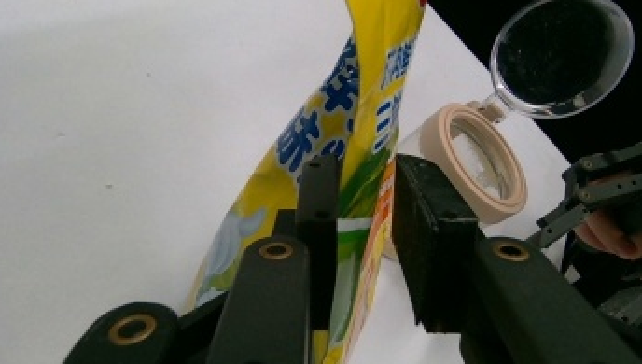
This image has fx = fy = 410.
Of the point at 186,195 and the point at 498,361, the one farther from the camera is the point at 186,195.
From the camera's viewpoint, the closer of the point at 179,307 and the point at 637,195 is the point at 179,307.
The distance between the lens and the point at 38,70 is 220 mm.
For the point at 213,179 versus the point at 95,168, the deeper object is the point at 213,179.
